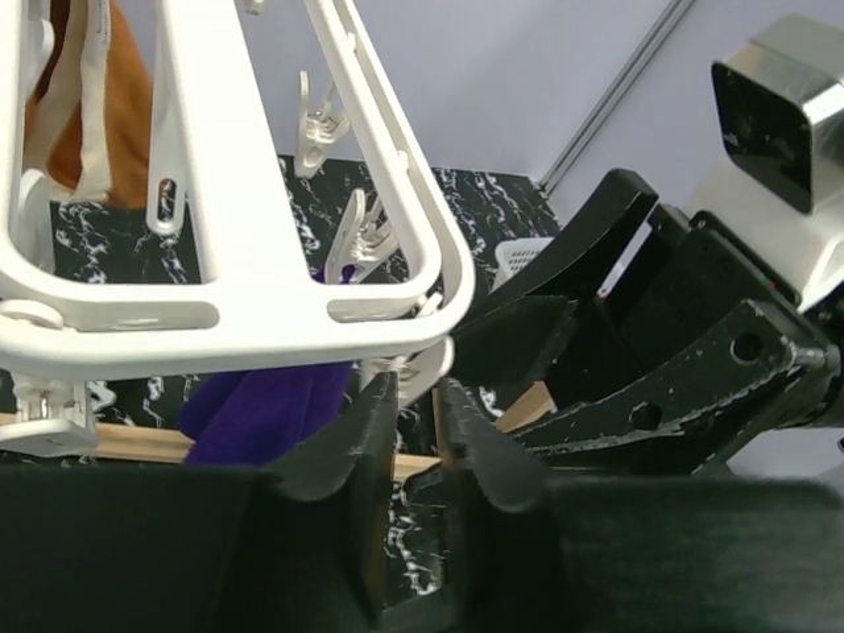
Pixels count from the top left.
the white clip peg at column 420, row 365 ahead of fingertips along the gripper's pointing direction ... 0.03 meters.
